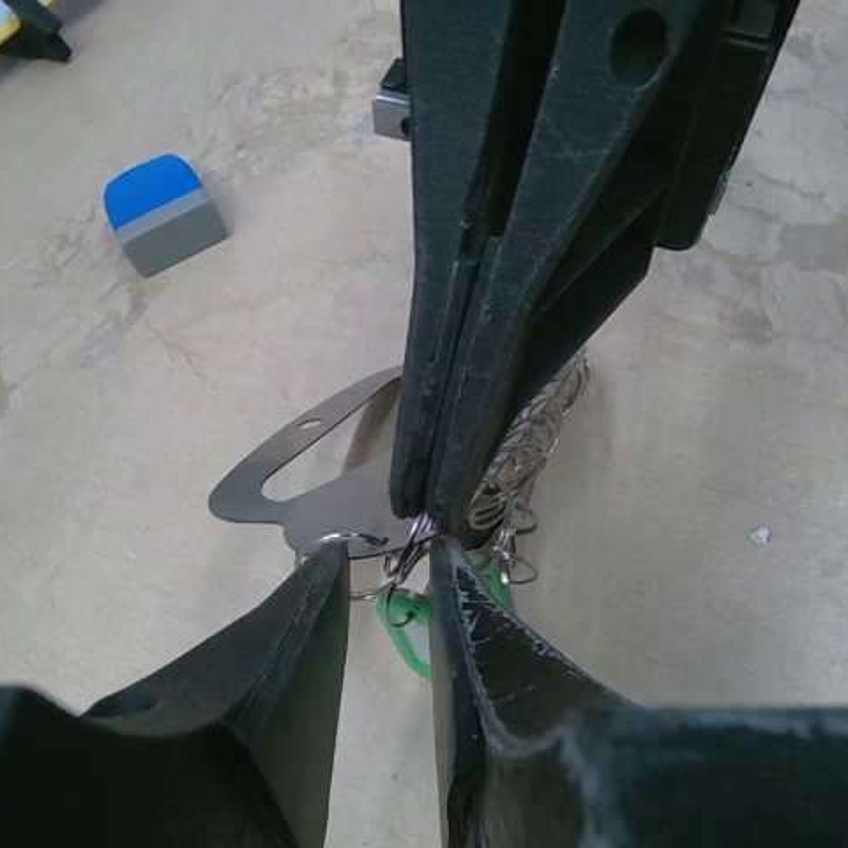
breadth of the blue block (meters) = 0.041
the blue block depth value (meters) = 0.320
